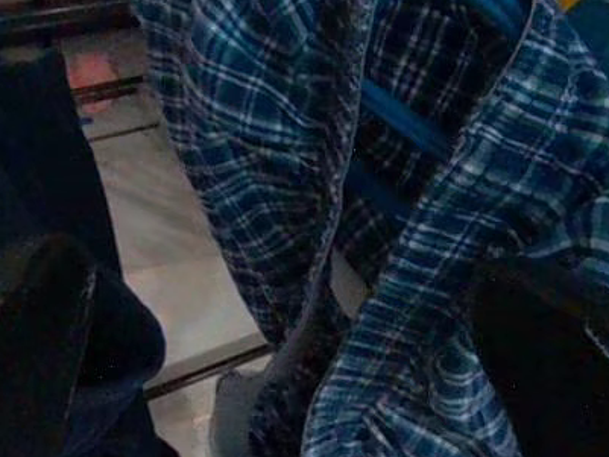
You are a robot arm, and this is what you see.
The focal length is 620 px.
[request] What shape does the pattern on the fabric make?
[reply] Its crossing lines form squares and rectangles.
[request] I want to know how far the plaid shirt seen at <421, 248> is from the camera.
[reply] I'd estimate 24.9 cm.
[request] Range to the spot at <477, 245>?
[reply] I'd estimate 24.9 cm.
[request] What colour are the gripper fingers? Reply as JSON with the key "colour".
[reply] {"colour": "black"}
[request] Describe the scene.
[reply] A blue plaid garment with pale lines hangs open across the middle and right of a dimly lit view. Dark gripper fingers show at the lower left and lower right. Pale, flat surfaces crossed by dark lines are visible behind.
